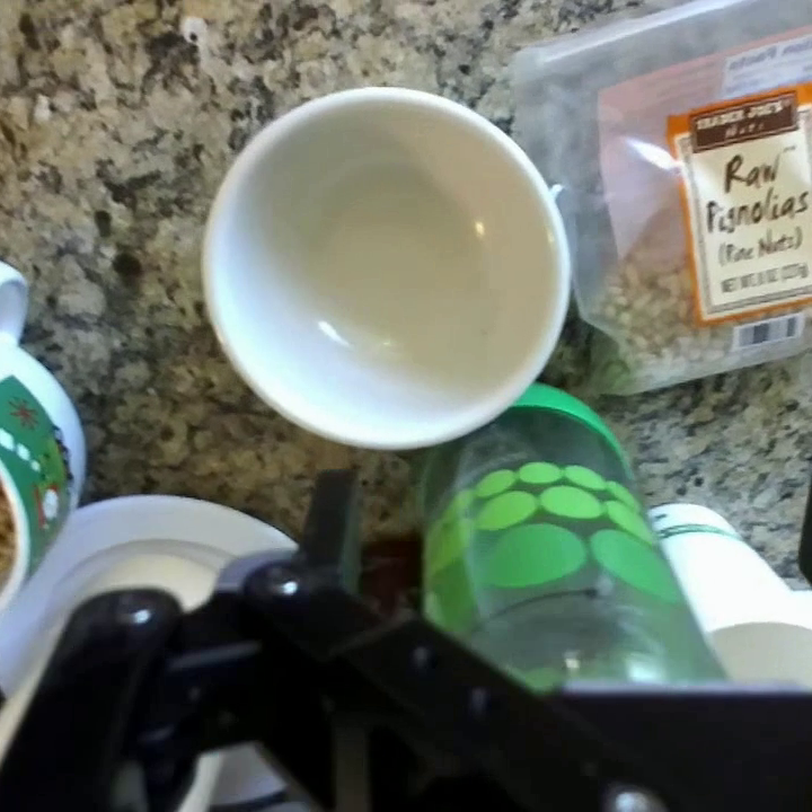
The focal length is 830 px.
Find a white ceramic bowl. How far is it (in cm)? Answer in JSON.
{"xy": [387, 270], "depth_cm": 34.9}
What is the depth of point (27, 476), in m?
0.311
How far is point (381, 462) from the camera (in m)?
0.394
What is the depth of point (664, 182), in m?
0.314
